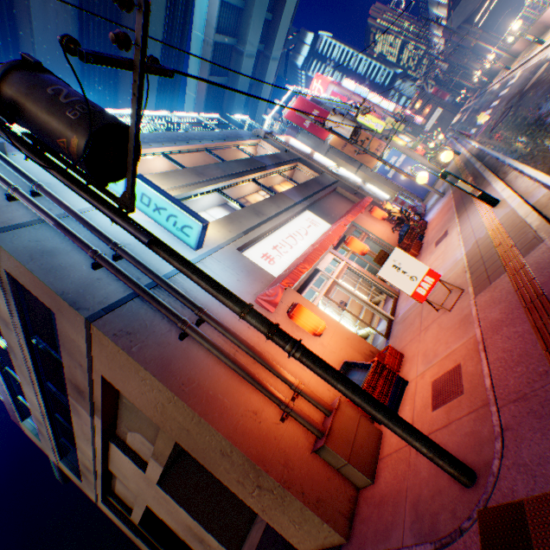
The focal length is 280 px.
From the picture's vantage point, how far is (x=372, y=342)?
9894mm

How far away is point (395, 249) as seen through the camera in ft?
21.5

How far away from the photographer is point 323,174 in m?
18.2

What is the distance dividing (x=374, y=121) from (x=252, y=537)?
2755 centimetres

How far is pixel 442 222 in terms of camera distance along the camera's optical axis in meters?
11.7

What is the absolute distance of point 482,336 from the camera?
4.45 m

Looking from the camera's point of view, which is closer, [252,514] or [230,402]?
[230,402]

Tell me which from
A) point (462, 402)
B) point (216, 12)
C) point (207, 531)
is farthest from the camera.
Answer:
point (216, 12)

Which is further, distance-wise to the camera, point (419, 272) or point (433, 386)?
point (419, 272)

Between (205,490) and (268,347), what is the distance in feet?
21.6

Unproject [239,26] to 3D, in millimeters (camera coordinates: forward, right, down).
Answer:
(28043, -3537, -25185)

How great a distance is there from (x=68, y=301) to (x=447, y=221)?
41.2ft

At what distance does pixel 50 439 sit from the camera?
42.9ft

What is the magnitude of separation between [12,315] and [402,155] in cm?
2543

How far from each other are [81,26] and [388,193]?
2486 cm

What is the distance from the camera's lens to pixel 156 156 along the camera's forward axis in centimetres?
1176

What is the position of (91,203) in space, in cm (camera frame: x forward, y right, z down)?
(401, -266, -103)

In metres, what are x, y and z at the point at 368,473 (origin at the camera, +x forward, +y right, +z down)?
(4.70, 1.60, 3.38)

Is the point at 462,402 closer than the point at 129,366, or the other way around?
the point at 462,402

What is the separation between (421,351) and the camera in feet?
19.8

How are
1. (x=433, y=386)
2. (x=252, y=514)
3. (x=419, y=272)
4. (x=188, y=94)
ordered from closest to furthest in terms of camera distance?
1. (x=433, y=386)
2. (x=419, y=272)
3. (x=252, y=514)
4. (x=188, y=94)

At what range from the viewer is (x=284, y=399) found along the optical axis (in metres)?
5.17

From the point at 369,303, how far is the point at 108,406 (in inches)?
332
